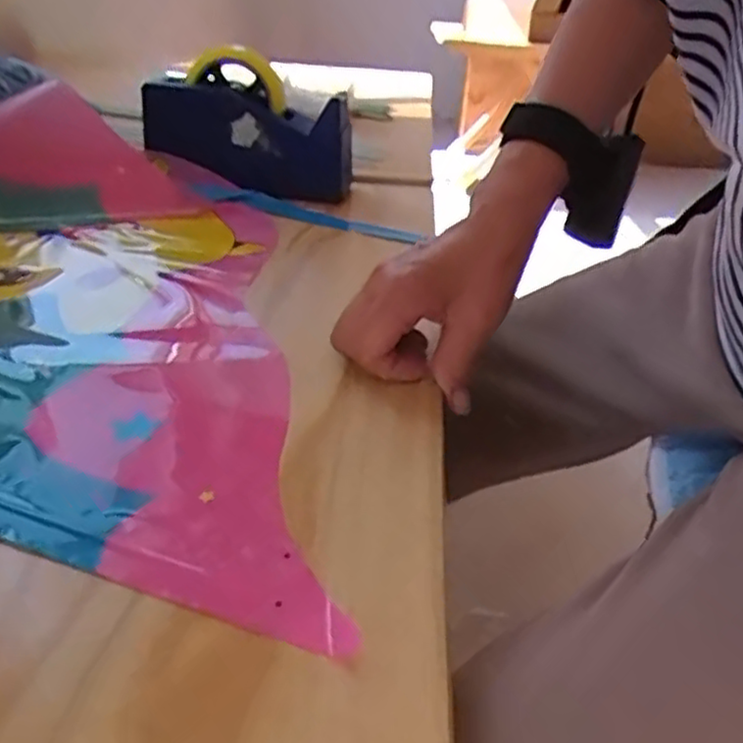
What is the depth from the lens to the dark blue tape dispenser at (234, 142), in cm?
71.6
